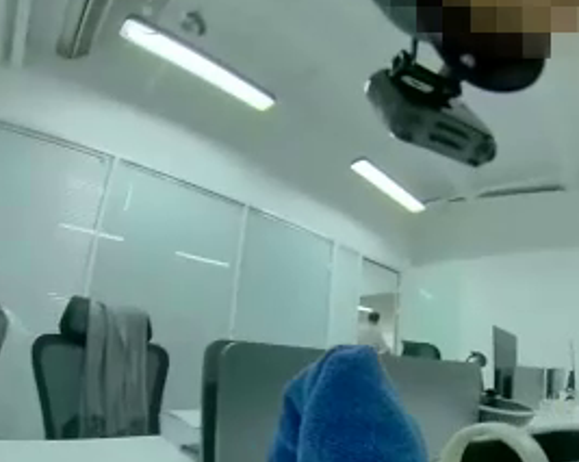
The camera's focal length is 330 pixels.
Let me know whether pixel (x=248, y=296) is farther from the camera than 7 metres.
no

Which has more distance from the camera: pixel (x=315, y=198) or pixel (x=111, y=215)?
pixel (x=315, y=198)

Of pixel (x=554, y=345) and pixel (x=137, y=309), which one is farther from the camera?
pixel (x=554, y=345)

